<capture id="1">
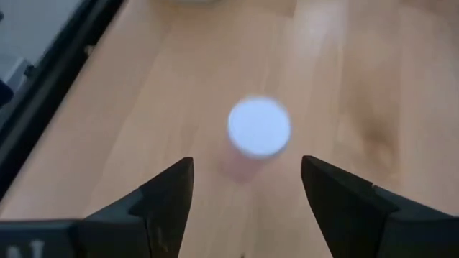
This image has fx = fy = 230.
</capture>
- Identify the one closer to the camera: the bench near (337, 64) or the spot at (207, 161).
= spot at (207, 161)
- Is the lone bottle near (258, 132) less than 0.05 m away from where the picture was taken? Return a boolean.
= False
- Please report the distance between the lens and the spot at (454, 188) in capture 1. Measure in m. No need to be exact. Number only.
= 0.15
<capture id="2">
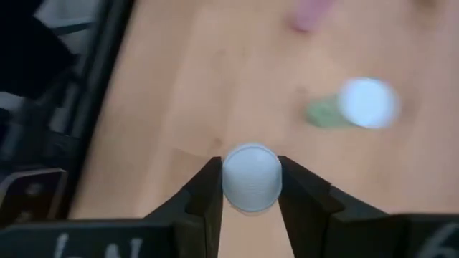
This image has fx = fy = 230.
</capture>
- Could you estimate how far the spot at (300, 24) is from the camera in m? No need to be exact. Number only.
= 0.18
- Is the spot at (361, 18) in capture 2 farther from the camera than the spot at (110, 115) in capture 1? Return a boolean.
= True
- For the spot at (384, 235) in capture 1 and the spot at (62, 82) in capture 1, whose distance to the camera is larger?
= spot at (62, 82) in capture 1
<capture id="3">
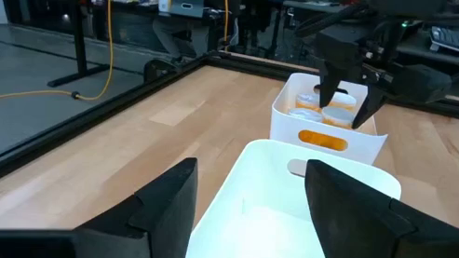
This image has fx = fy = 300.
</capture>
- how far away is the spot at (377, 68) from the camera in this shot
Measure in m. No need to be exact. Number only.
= 0.34
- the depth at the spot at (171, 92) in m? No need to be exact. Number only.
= 0.61
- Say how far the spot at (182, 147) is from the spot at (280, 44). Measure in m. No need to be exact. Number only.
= 2.63
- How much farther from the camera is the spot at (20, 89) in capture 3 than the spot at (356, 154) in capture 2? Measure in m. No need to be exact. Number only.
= 2.47
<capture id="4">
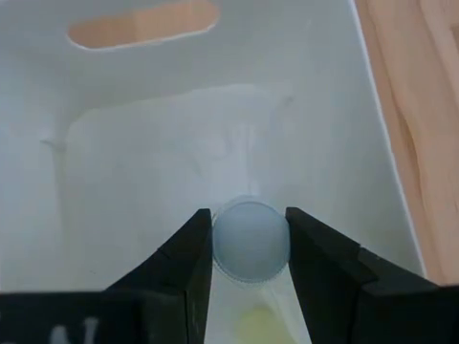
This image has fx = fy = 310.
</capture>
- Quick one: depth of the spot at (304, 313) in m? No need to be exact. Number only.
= 0.09
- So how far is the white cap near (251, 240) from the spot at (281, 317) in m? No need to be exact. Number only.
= 0.08
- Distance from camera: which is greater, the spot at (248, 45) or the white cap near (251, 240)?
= spot at (248, 45)
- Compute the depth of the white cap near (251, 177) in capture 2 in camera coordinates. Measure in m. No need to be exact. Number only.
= 0.10
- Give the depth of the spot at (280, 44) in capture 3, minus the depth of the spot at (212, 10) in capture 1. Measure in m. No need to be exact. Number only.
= 2.67
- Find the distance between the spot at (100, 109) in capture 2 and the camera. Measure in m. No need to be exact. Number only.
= 0.18
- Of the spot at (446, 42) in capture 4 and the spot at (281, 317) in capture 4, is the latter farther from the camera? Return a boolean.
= False
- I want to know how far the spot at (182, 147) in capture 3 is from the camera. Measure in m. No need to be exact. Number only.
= 0.43
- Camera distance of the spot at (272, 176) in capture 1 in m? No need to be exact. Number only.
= 0.15
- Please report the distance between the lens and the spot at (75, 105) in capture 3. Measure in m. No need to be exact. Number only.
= 2.49
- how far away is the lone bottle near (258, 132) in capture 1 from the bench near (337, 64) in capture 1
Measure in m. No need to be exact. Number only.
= 0.13
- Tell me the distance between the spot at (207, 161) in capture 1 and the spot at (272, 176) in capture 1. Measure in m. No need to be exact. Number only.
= 0.04
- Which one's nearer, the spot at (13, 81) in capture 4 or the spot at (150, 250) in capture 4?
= spot at (13, 81) in capture 4
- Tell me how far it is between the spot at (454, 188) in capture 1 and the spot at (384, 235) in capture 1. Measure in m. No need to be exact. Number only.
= 0.14
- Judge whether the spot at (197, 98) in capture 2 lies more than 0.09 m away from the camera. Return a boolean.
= True
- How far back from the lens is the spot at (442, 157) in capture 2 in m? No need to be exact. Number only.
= 0.18
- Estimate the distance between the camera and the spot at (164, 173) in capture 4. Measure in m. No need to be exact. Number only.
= 0.17
